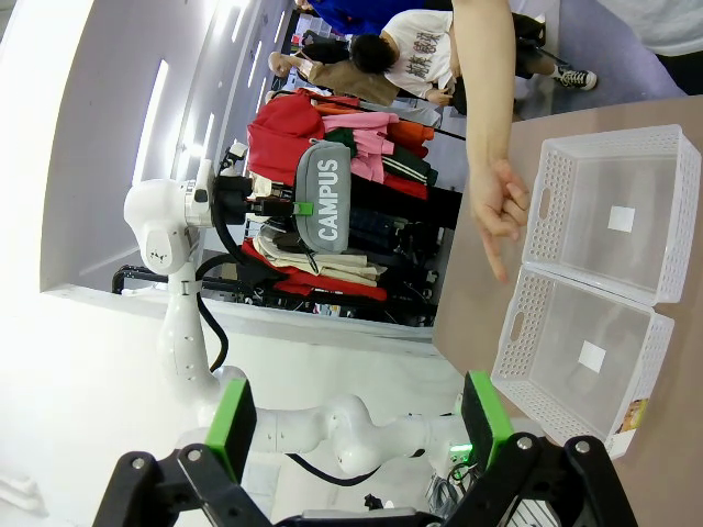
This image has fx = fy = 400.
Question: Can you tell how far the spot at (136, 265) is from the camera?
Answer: About 3195 mm

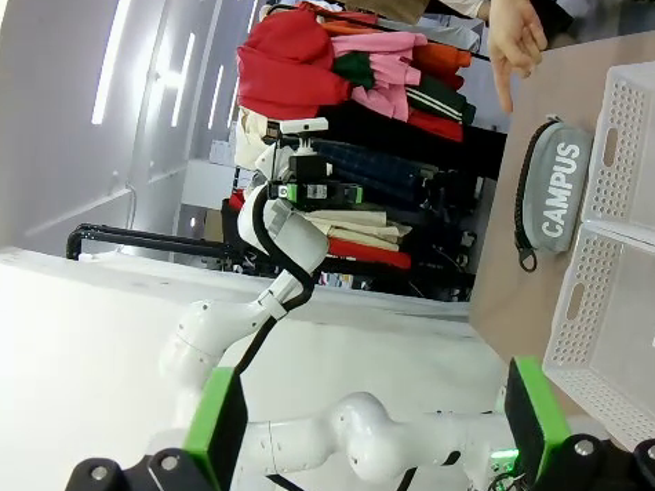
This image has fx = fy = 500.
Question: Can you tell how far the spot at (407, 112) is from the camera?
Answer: About 1850 mm

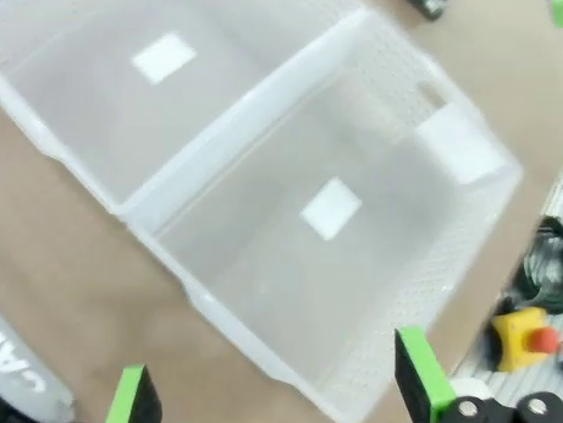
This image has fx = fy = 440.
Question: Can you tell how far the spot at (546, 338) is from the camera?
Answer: About 510 mm

